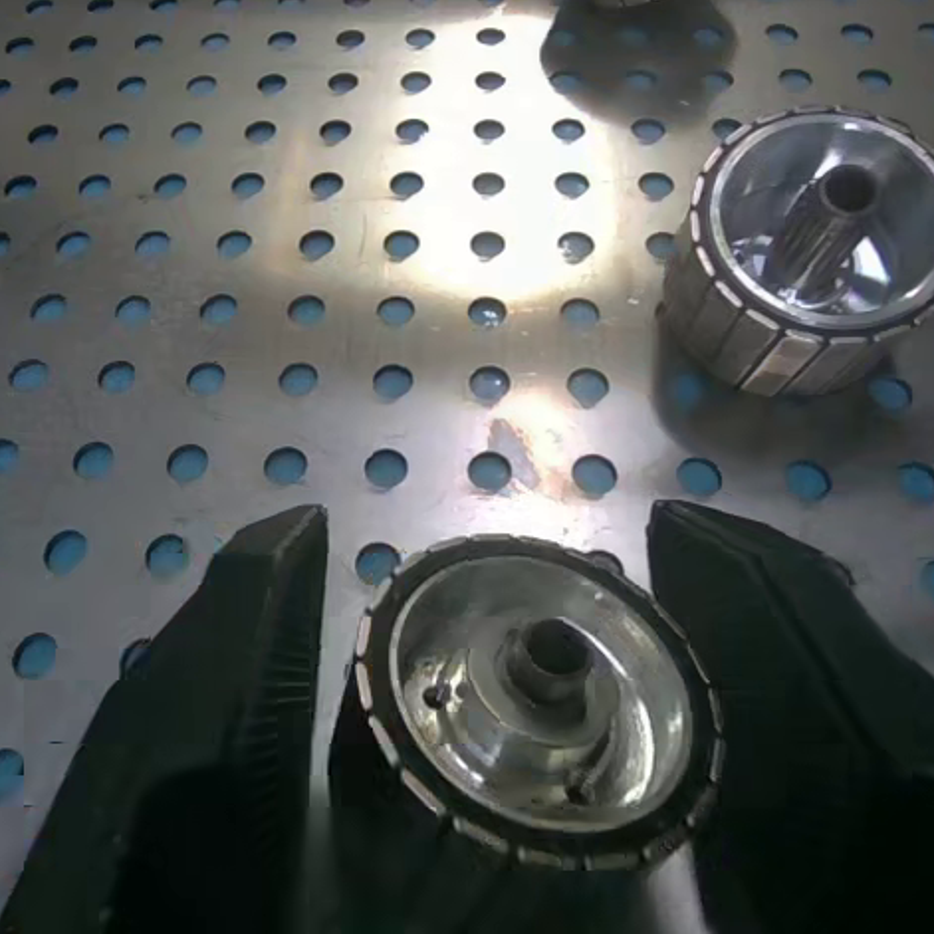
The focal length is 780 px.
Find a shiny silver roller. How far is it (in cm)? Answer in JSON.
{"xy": [825, 238], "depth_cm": 11.2}
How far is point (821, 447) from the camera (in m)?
0.12
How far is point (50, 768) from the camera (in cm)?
10.2
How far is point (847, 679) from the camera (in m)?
0.07
